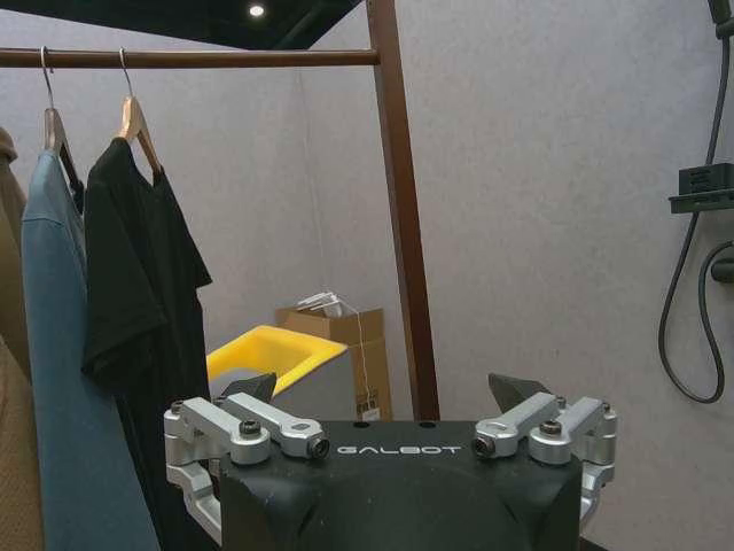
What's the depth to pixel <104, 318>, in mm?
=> 440 millimeters
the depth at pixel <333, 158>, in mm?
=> 2434 millimeters
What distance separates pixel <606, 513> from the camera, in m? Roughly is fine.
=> 1.38 meters
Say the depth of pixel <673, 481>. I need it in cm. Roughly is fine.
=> 124 centimeters
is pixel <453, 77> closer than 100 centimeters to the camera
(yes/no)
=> No
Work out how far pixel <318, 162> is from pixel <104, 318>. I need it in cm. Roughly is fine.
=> 224 centimeters
